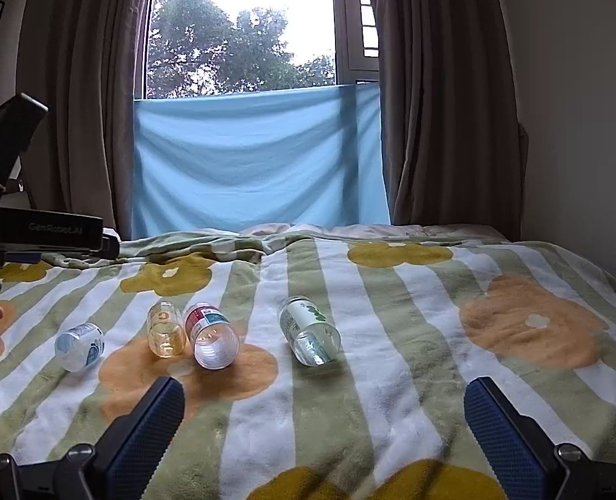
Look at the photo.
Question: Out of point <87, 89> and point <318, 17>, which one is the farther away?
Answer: Point <318, 17>

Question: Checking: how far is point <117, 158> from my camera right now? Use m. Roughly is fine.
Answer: Approx. 1.14 metres

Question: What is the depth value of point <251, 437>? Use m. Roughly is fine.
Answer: Approx. 0.29 metres

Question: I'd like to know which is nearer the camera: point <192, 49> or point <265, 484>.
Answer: Point <265, 484>

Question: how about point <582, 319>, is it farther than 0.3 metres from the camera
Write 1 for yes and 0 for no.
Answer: 1

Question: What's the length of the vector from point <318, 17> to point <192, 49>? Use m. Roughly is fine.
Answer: Approx. 0.56 metres

